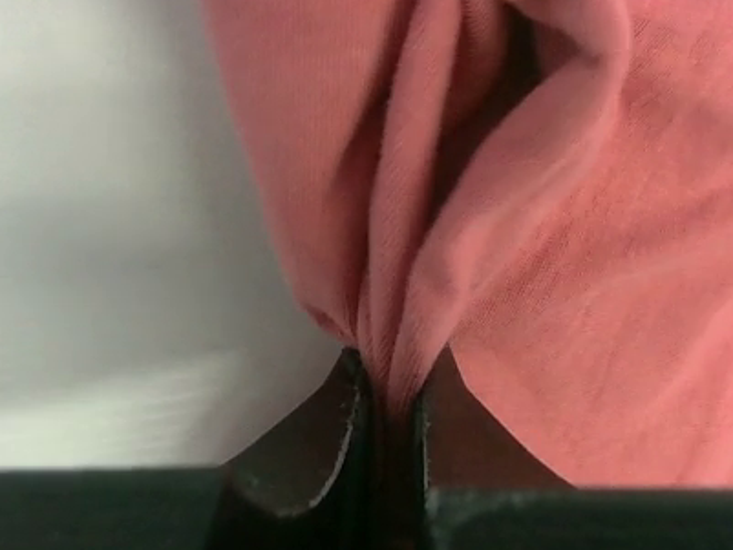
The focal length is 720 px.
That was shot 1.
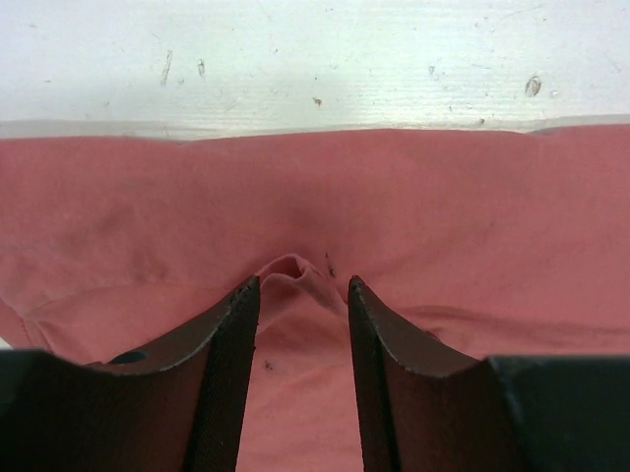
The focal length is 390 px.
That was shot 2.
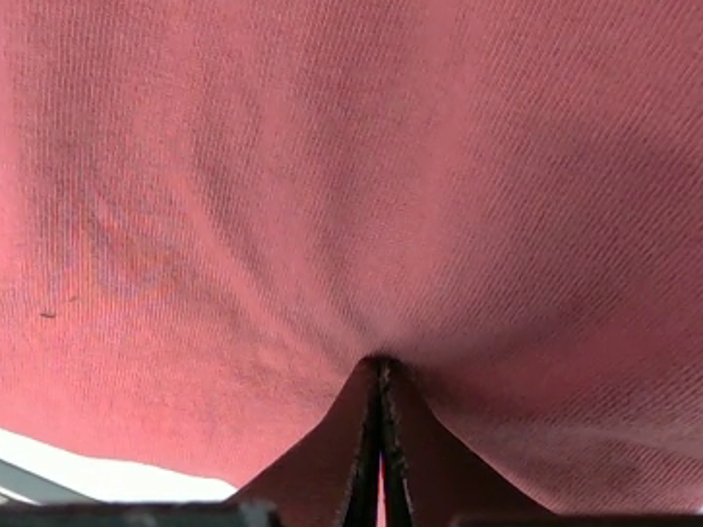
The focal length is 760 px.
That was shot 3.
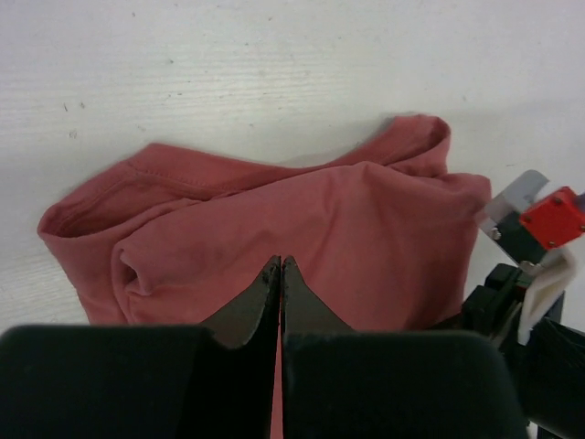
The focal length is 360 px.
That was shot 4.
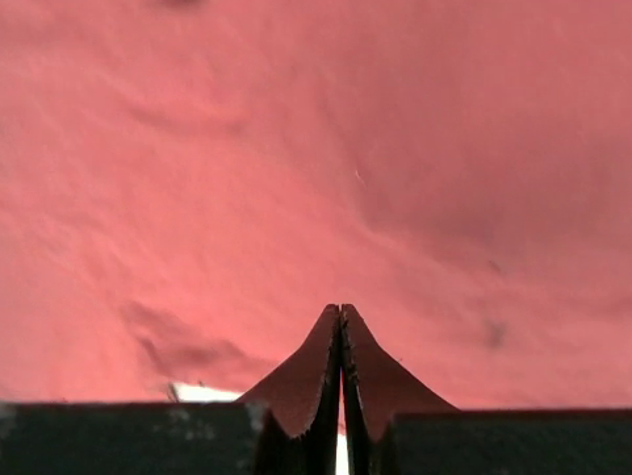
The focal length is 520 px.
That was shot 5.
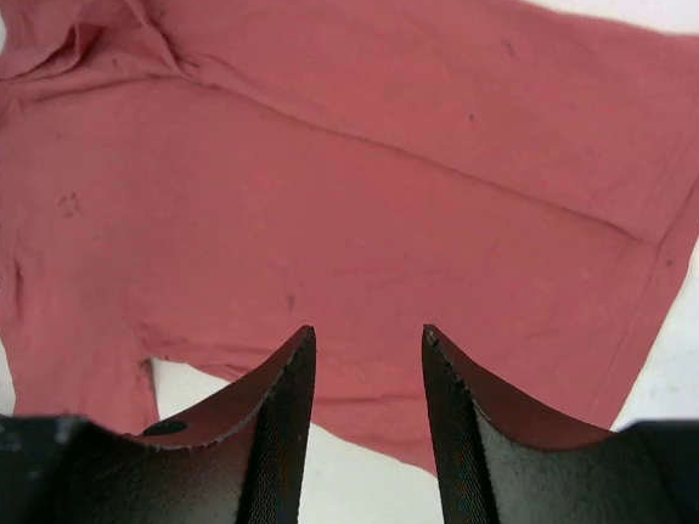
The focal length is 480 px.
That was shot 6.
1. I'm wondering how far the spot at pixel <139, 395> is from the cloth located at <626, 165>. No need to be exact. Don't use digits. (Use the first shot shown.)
twelve centimetres
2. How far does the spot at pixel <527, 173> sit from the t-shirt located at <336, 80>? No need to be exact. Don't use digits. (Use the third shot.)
three centimetres
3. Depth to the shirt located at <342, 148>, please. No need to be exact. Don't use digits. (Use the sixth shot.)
thirty-eight centimetres
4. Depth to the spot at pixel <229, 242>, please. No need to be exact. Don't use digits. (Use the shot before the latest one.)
twenty centimetres
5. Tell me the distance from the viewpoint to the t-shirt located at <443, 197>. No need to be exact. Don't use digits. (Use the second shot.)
eighteen centimetres
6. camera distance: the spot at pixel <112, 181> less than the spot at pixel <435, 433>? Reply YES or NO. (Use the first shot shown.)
NO
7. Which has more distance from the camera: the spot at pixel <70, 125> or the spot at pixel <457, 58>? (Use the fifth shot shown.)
the spot at pixel <70, 125>
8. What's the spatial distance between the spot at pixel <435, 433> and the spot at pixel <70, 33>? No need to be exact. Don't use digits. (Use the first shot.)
nine centimetres
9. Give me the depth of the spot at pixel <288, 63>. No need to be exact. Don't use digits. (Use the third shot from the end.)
twenty-two centimetres
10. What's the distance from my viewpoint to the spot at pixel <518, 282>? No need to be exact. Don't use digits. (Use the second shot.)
nineteen centimetres
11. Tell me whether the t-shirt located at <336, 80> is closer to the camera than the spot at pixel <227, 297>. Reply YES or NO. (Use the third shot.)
YES
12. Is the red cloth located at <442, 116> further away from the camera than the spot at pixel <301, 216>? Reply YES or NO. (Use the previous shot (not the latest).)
NO
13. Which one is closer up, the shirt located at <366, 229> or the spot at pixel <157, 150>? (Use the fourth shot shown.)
the spot at pixel <157, 150>
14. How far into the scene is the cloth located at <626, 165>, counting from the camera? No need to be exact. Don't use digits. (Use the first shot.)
fifteen centimetres
